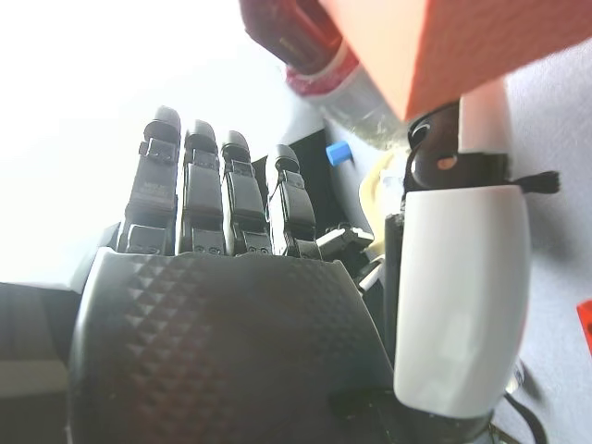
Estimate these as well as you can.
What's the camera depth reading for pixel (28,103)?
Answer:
Roughly 36.4 cm
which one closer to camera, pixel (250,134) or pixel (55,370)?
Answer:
Pixel (250,134)
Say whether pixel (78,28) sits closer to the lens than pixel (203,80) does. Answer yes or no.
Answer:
Yes
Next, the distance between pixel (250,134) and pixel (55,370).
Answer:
Roughly 151.7 cm
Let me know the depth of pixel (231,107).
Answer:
Roughly 47.4 cm
